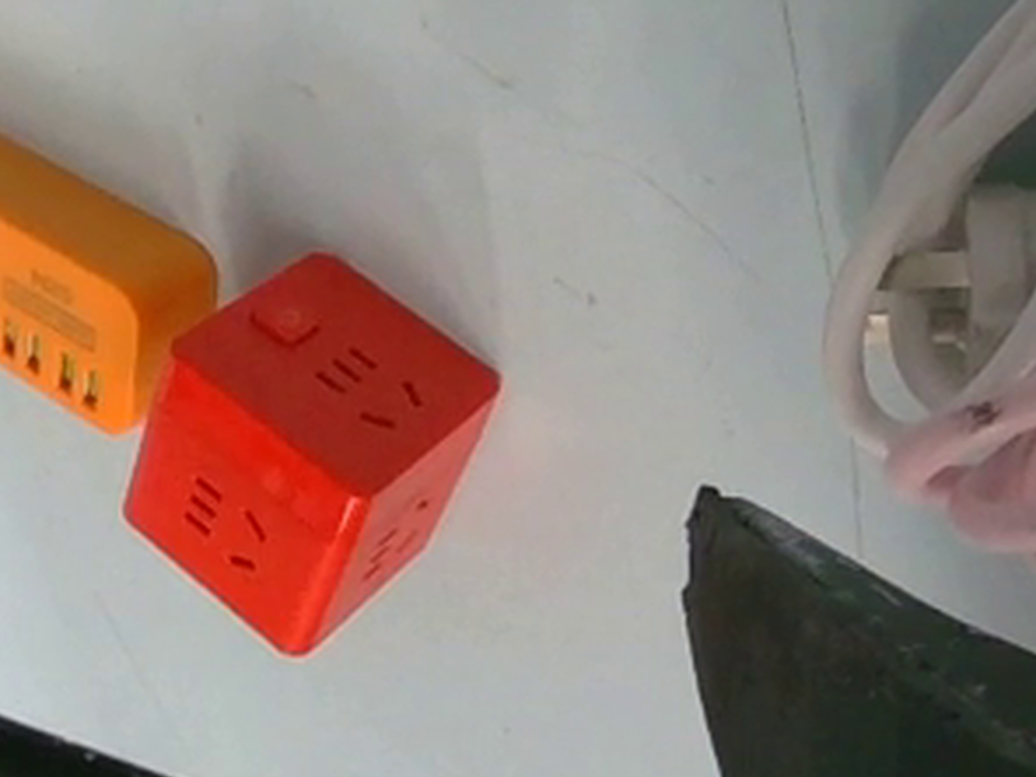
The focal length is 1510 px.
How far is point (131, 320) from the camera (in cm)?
38.4
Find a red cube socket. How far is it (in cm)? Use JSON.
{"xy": [323, 407], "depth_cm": 33.5}
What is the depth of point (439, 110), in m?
0.34
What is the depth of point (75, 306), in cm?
39.5
